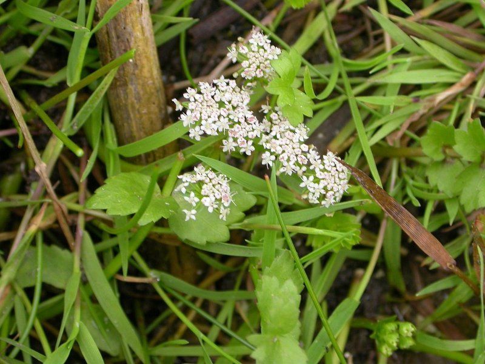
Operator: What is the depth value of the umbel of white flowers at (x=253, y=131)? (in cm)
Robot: Somewhere near 15.7 cm.
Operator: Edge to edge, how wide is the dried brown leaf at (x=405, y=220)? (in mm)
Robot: Close to 4 mm.
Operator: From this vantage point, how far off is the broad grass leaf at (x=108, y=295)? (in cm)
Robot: It's 17.1 cm away.
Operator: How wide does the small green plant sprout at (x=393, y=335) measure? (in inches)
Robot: I'd say 0.3 in.
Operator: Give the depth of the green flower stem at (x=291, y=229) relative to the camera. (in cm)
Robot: 16.3 cm, roughly.
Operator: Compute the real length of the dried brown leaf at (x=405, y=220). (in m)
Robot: About 0.035 m.
